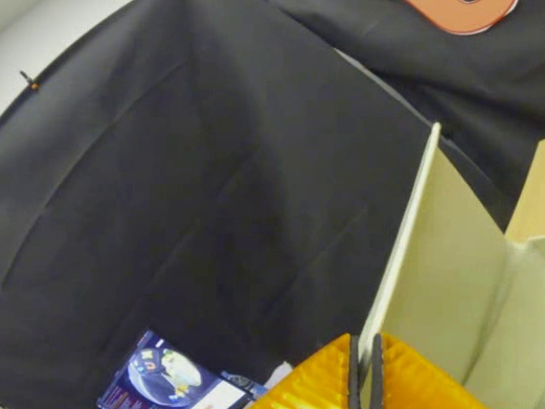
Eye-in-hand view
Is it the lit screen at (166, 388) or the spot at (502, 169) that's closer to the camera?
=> the lit screen at (166, 388)
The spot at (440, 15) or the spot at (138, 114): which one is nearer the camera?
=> the spot at (440, 15)
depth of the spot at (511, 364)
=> 24.3 centimeters
